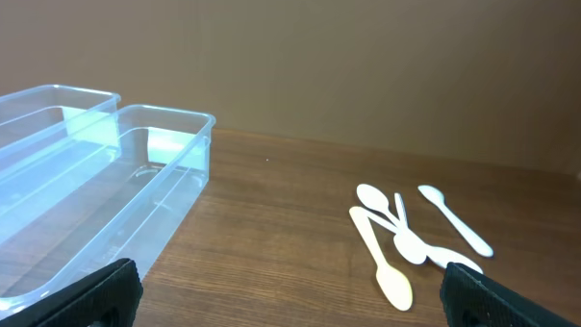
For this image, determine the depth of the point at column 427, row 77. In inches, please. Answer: 21.8 in
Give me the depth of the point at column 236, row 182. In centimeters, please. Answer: 47.0 cm
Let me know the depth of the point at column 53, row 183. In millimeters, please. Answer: 368 mm
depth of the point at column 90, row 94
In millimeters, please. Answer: 468 mm
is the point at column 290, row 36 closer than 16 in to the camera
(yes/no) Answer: No
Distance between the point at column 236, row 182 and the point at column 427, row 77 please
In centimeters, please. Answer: 38.3 cm
